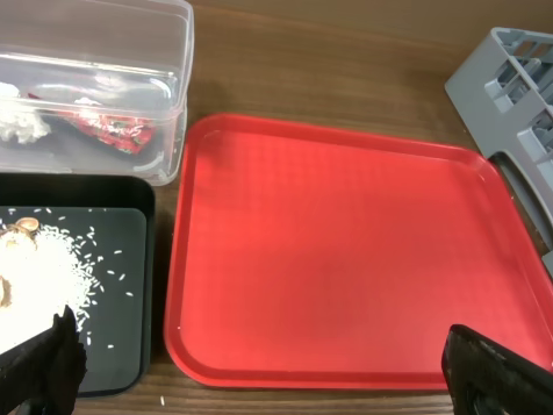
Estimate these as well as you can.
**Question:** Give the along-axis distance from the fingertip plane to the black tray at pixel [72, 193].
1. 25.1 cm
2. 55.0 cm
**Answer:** 1.

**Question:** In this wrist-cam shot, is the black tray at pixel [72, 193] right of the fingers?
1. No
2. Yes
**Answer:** 1.

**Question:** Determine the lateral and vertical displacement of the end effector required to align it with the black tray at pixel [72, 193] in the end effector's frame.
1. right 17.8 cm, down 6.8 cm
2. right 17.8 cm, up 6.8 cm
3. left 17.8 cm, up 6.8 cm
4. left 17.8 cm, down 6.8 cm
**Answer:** 4.

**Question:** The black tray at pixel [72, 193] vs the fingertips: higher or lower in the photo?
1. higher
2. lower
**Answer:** 1.

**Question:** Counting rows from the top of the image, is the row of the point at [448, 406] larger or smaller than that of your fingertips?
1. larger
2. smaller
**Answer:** 1.

